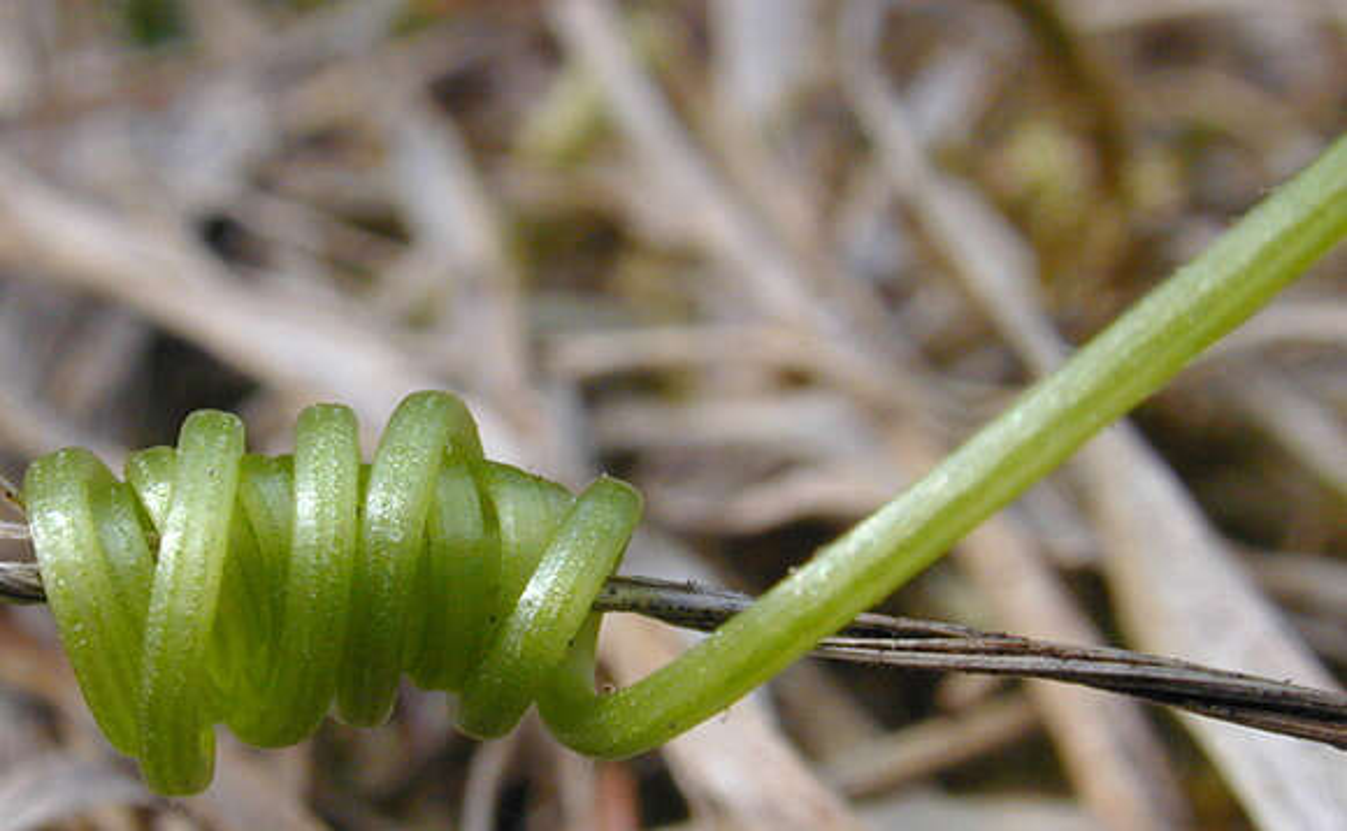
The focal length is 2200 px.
Prompt: Looking at this photo, what's the depth of the spiral coil of tendril? [millimeters] Digits only.
Response: 45

Prompt: Looking at this photo, what's the depth of the spot at <930, 539>? [millimeters] Digits only.
Response: 49

Prompt: Looking at this photo, what's the depth of the spot at <270, 681>? [millimeters] Digits only.
Response: 48

Prompt: Looking at this photo, what's the depth of the spot at <500, 625>? [millimeters] Digits only.
Response: 47

